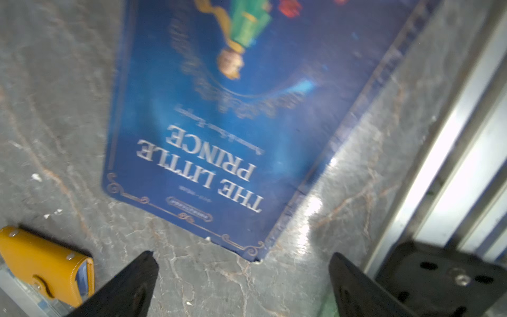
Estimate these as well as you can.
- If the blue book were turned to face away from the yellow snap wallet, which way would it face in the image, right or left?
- Right.
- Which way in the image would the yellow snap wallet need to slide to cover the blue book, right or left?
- Right.
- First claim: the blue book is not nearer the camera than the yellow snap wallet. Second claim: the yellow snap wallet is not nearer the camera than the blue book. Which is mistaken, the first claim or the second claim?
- The first claim.
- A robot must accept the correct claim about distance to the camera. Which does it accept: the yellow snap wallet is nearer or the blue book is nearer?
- The blue book is nearer.
